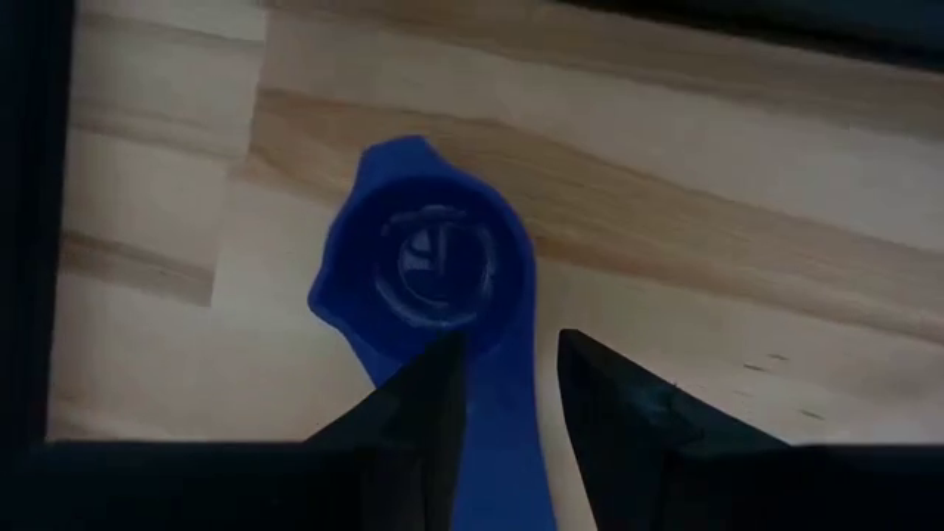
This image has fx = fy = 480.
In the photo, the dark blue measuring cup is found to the left of the gripper.
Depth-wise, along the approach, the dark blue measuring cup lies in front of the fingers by 0.033 m.
